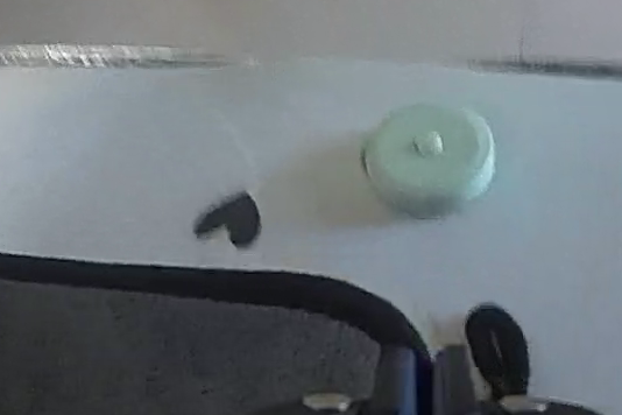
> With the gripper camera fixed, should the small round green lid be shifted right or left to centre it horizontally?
left
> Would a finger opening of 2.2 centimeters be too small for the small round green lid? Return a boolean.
true
